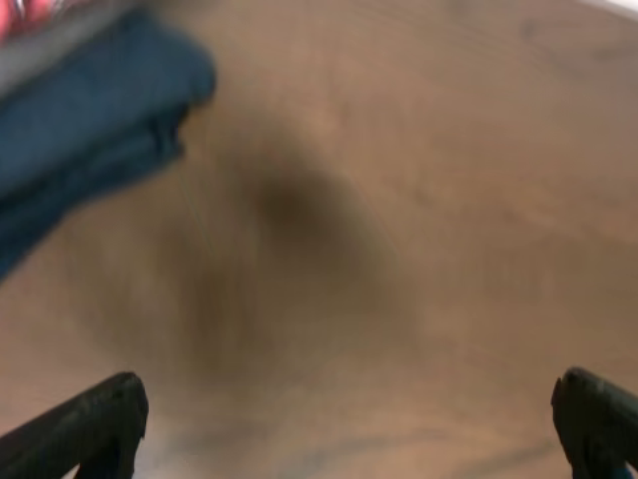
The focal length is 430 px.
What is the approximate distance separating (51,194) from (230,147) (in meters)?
0.123

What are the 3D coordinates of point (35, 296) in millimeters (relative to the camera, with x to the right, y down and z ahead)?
(-173, 35, 276)

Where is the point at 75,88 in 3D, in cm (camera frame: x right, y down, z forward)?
(-14.2, -8.9, 26.3)

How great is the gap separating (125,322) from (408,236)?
0.694 feet

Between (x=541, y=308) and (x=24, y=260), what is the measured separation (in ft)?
1.240

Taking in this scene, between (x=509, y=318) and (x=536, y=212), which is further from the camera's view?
(x=536, y=212)

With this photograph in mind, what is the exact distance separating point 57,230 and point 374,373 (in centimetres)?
23.1

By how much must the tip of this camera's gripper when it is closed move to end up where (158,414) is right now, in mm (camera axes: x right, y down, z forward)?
(-102, 72, 172)

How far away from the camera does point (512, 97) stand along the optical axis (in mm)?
424

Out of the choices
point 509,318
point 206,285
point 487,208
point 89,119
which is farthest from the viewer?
point 487,208

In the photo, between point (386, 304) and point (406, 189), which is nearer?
point (386, 304)

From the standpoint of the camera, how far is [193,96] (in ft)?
1.046

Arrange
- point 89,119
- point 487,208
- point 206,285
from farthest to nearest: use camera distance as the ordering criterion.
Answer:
point 487,208
point 206,285
point 89,119

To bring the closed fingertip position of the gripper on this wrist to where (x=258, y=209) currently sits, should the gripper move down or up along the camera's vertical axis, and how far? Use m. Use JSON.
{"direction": "up", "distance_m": 0.056}

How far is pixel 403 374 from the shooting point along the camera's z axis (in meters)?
0.305

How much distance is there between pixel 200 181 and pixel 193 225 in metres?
0.035

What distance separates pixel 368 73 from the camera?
39.3 cm

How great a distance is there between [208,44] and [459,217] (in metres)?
0.256

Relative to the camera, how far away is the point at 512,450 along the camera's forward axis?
11.87 inches

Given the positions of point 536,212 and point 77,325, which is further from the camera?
point 536,212

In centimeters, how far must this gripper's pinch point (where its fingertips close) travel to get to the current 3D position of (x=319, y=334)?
21.0

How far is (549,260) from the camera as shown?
0.365m

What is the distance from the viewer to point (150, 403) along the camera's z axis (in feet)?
0.879

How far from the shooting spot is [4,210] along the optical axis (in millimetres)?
265

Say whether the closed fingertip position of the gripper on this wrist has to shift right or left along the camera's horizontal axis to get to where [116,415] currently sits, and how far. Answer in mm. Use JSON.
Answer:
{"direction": "left", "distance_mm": 45}

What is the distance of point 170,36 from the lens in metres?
0.311

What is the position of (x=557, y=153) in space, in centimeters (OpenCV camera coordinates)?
(23.8, -8.5, 41.1)
